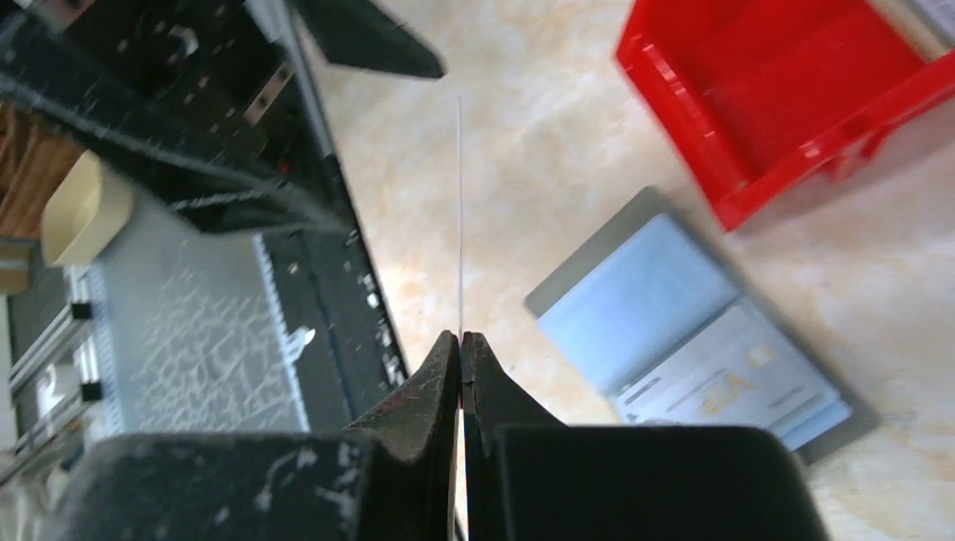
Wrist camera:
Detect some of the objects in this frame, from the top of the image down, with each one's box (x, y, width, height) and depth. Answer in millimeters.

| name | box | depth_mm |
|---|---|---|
| red plastic bin | [617, 0, 338, 230] | 257 |
| beige plastic container | [41, 151, 93, 116] | 677 |

